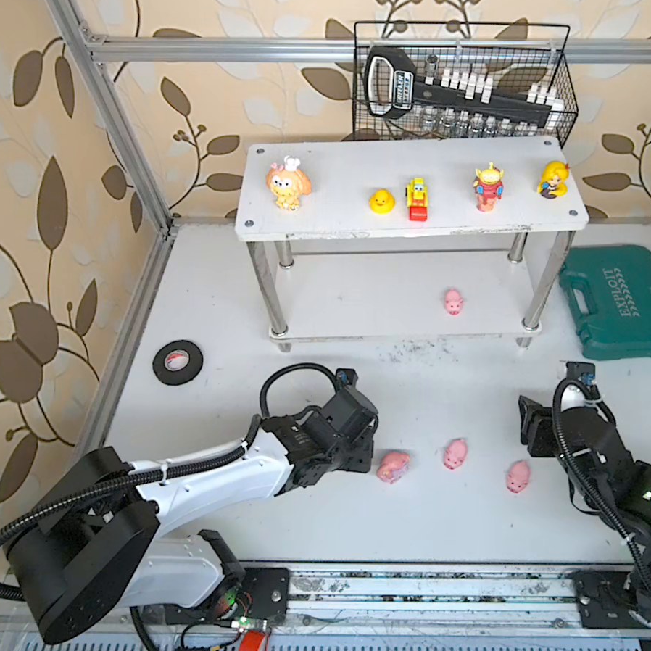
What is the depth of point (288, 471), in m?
0.590
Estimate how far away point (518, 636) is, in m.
0.722
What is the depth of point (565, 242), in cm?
79.0
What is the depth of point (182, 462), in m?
0.509
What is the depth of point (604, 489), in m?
0.611
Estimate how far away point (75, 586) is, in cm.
41.7
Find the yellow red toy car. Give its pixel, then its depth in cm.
(417, 191), 75.0 cm
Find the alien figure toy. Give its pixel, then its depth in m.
(488, 185), 0.717 m
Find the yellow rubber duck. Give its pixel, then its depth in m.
(382, 201), 0.739 m
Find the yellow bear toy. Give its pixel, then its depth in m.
(553, 183), 0.761 m
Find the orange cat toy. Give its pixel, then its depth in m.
(287, 185), 0.722 m
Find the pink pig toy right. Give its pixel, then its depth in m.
(453, 302), 0.976 m
